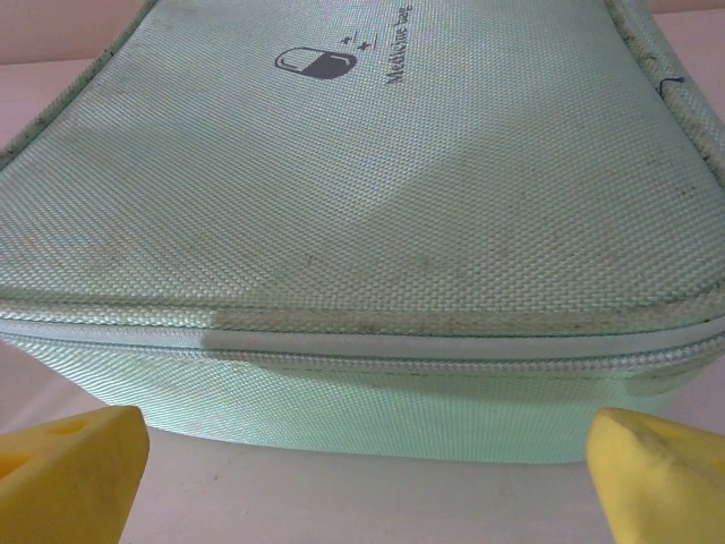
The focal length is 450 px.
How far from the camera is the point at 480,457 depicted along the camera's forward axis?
14.3 centimetres

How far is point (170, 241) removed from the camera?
0.12 m

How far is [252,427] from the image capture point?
0.15m

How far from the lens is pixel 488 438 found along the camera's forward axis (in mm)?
129

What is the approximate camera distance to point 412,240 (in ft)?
0.35

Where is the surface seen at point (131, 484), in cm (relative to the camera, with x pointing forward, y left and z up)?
(9.0, 4.6, -4.3)

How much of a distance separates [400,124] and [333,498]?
0.12m

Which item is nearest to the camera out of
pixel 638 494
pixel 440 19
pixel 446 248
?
pixel 638 494

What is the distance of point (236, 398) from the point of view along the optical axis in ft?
0.42

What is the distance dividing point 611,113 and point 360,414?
0.359ft

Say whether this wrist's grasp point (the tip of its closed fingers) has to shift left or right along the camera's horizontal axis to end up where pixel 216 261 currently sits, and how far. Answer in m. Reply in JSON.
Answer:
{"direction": "left", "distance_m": 0.037}

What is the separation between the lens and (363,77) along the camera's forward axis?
0.16 metres

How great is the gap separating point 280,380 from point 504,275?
0.199ft

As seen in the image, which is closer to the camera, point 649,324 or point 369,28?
point 649,324

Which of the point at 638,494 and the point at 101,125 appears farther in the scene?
the point at 101,125

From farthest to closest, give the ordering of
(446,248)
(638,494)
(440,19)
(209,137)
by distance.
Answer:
1. (440,19)
2. (209,137)
3. (446,248)
4. (638,494)

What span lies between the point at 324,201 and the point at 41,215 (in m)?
0.09

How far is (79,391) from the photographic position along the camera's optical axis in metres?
0.19

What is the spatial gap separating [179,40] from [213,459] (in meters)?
0.18

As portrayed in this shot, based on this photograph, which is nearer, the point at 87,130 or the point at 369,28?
the point at 87,130

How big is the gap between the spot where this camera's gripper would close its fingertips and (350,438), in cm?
5.2

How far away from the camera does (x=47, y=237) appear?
0.12m

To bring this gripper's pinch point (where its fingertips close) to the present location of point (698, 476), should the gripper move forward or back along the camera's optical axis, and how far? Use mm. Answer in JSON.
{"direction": "back", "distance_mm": 30}

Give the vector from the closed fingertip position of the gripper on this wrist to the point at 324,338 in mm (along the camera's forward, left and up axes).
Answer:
(2, 9, 19)

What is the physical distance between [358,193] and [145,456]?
0.262ft

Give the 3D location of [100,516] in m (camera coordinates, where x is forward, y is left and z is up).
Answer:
(0.080, 0.047, -0.044)

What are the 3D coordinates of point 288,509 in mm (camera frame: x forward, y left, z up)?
(151, 25, -81)
